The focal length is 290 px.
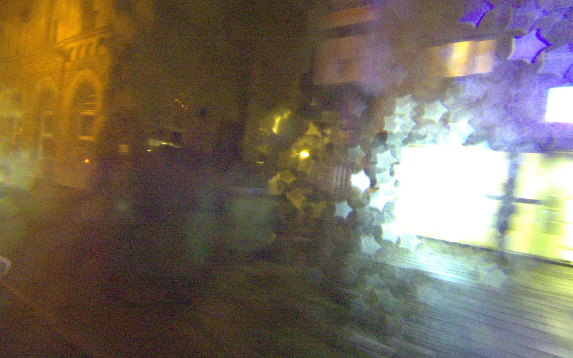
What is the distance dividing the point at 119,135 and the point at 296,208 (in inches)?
331

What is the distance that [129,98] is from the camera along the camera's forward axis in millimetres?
10405

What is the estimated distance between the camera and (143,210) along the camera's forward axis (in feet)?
10.2

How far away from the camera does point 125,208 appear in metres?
3.12

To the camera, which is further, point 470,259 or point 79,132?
point 79,132

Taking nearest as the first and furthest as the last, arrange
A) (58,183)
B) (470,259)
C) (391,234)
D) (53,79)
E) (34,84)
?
1. (470,259)
2. (391,234)
3. (58,183)
4. (53,79)
5. (34,84)

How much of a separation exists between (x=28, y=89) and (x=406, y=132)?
16302 mm

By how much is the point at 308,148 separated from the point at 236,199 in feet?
65.9

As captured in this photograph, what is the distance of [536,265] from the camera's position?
23.2ft

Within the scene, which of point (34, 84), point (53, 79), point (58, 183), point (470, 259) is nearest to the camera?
point (470, 259)

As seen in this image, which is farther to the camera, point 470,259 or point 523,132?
point 523,132

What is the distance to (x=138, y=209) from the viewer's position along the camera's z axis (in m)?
3.10

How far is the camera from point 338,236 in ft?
12.5

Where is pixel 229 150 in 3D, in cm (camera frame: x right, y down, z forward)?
(-287, -171, 1448)

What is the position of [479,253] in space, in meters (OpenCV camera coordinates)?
(5.07, 1.69, 7.78)

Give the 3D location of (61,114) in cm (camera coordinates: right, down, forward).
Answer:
(-888, -274, 1155)

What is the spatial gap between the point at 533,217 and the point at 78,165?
1474cm

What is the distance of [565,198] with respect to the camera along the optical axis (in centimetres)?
757

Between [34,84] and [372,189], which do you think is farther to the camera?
[34,84]

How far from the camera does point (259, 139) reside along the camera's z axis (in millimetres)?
16783

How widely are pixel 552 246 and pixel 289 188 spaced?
980cm

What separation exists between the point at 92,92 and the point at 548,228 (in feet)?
50.5

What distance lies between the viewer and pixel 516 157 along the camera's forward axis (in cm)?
806
